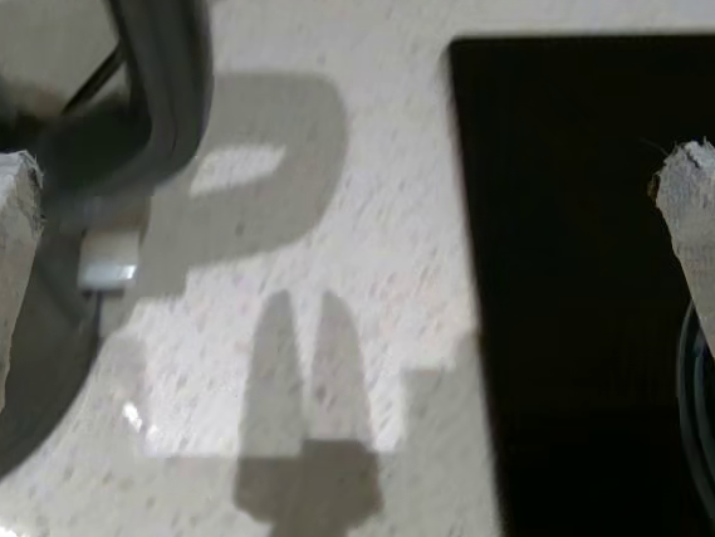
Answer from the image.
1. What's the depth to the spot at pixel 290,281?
The spot at pixel 290,281 has a depth from the camera of 302 mm.
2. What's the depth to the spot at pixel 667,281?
The spot at pixel 667,281 has a depth from the camera of 306 mm.
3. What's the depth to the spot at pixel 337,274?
The spot at pixel 337,274 has a depth from the camera of 305 mm.
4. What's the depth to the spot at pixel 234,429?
The spot at pixel 234,429 has a depth from the camera of 275 mm.
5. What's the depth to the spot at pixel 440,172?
The spot at pixel 440,172 has a depth from the camera of 328 mm.
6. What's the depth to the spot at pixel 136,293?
The spot at pixel 136,293 has a depth from the camera of 296 mm.
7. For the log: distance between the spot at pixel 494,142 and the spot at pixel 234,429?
The 3D distance between the spot at pixel 494,142 and the spot at pixel 234,429 comes to 153 mm.
